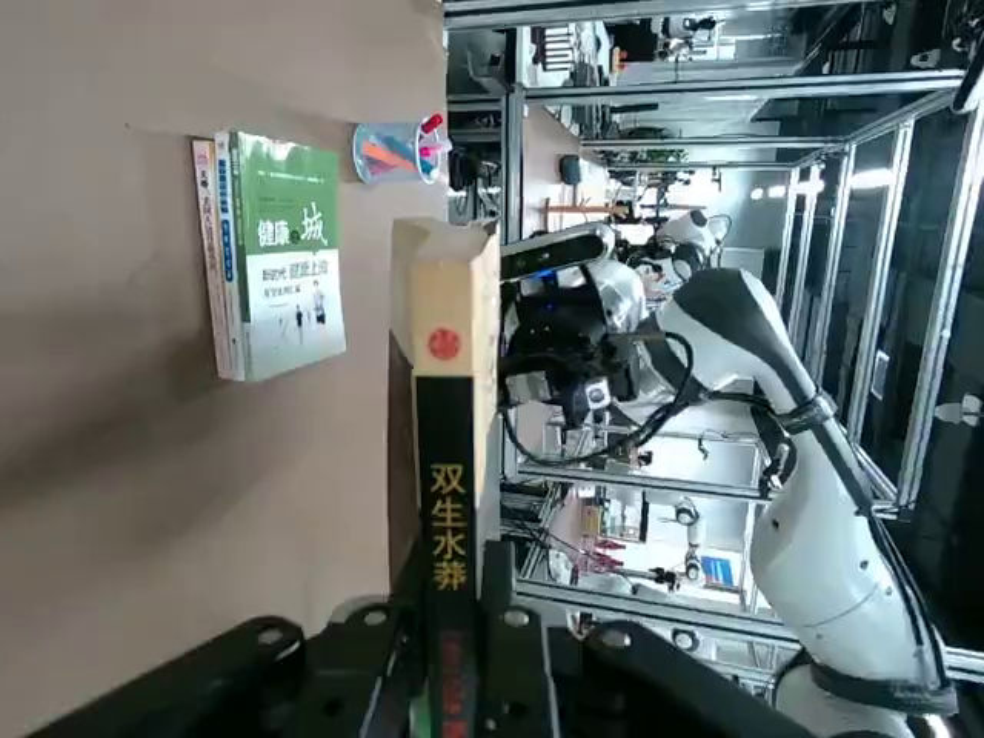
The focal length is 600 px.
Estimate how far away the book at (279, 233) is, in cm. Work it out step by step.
Real span: about 23.6 cm
Edge pixels: (275, 140), (285, 370)
Span in pixels = sqrt((285 - 275)^2 + (370 - 140)^2) = 230 px
Distance = focal length * real span / span in pixels = 600 * 23.6 / 230 = 61.6 cm
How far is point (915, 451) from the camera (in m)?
1.69
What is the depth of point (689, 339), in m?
0.52
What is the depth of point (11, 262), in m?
0.40
